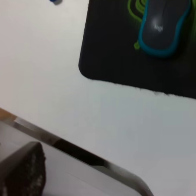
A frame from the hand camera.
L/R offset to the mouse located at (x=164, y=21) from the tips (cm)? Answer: 3.5 right
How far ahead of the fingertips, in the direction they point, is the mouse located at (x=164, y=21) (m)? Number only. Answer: 0.247
